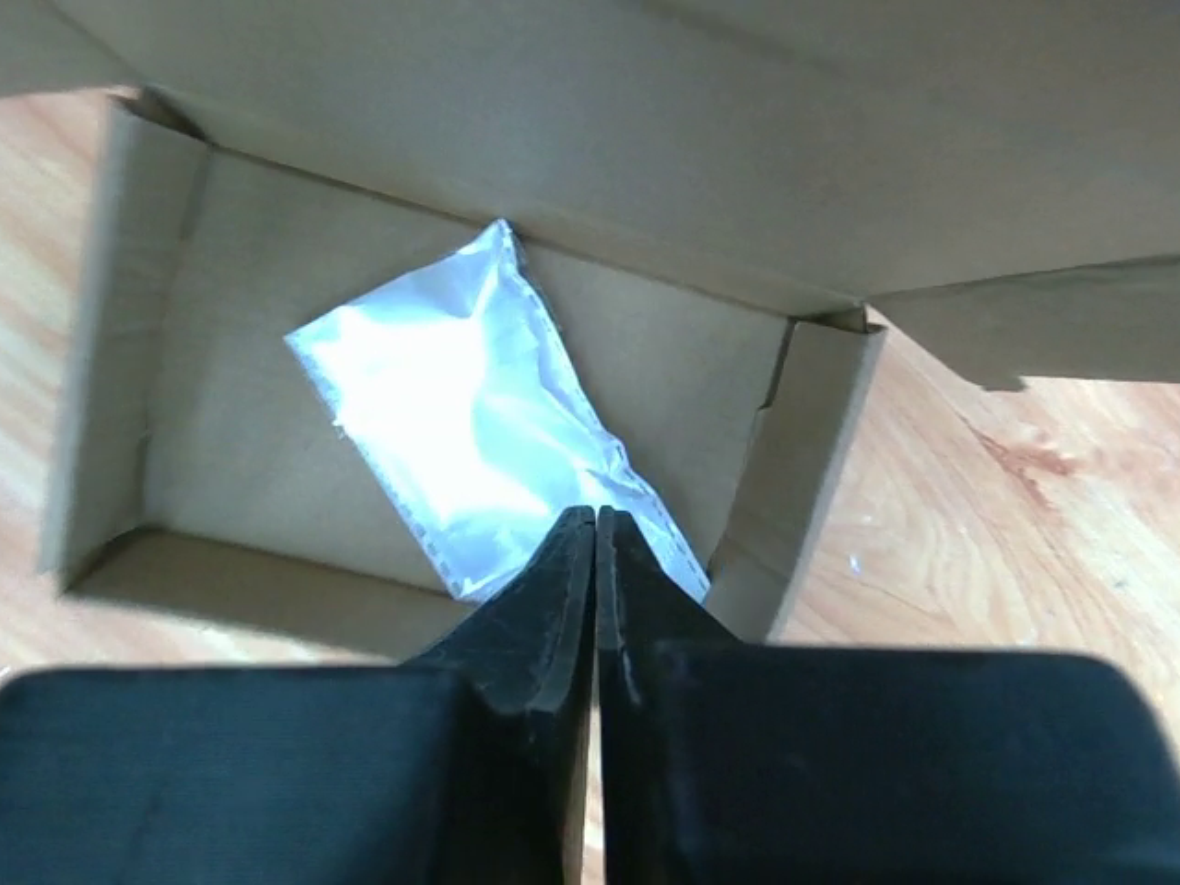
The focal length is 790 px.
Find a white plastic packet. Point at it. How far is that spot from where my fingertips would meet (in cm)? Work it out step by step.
Where the fingertips would meet: pixel (563, 534), depth ≈ 14.9 cm
White plastic packet: pixel (437, 364), depth ≈ 15.5 cm
Ahead = object depth − fingertip depth = 15.5 − 14.9 = 0.6 cm
Right of the fingertips ≈ -2.5 cm
Down from the fingertips ≈ -3.3 cm
Distance = √(ahead² + right² + down²) = √(0.6² + (-2.5)² + (-3.3)²) = 4.2 cm
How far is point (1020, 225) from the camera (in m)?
0.083
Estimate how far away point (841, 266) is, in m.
0.118
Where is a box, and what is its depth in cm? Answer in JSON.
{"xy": [762, 165], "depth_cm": 8.8}
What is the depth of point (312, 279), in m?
0.158
